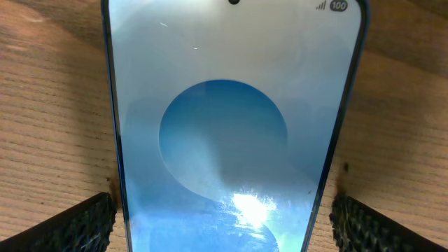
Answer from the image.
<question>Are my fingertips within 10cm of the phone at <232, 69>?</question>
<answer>yes</answer>
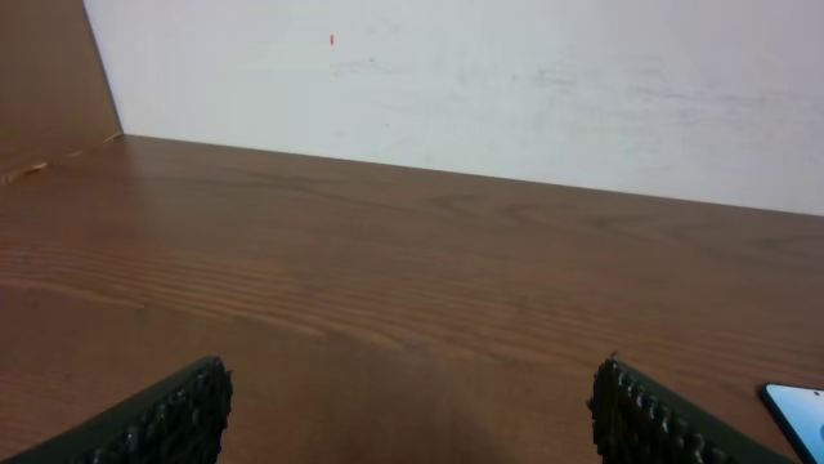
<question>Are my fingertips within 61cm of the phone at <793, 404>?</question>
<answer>yes</answer>
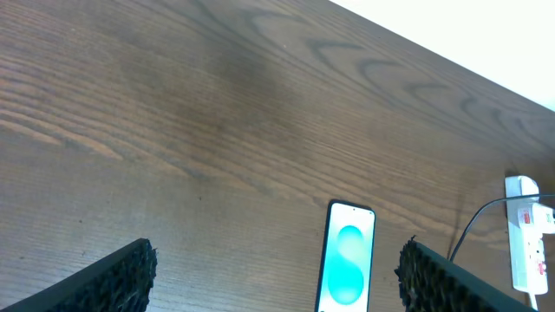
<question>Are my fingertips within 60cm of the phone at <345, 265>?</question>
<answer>yes</answer>
